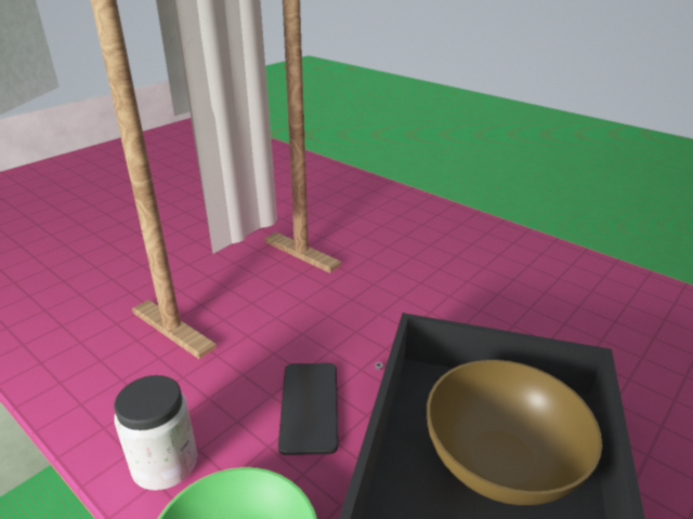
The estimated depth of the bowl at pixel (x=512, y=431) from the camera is sixty-five centimetres.
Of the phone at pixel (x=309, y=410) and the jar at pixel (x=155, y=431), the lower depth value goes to the jar.
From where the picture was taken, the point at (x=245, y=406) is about sixty-nine centimetres away.
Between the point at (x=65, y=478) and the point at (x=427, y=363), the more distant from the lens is the point at (x=427, y=363).
